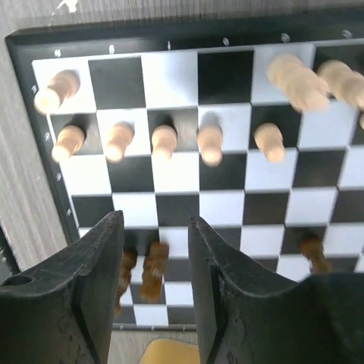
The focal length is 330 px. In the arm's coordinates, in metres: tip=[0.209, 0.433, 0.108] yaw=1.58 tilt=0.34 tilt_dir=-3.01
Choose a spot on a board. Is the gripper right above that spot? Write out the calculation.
Board: pixel (239, 205)
Going straight down, the gripper lands at: (159, 162)
Error right in the image ≈ 0.057 m
Error up in the image ≈ -0.045 m
Image right, in the arm's axes = (cos(yaw), sin(yaw)) = (cos(1.58), sin(1.58)) = (-0.009, 1.000)
Image up, in the arm's axes = (-sin(yaw), cos(yaw)) = (-1.000, -0.009)
Move = error right * image right + error up * image up = 0.057 * (-0.009, 1.000) + (-0.045) * (-1.000, -0.009) = (0.044, 0.057) m
New position = tip + move = (0.209, 0.433) + (0.044, 0.057) = (0.253, 0.490) m
Distance to move = sqrt(0.044^2 + 0.057^2) = 0.072 m
Lined up (within 0.02 m)? 0.072 >= 0.02, so no
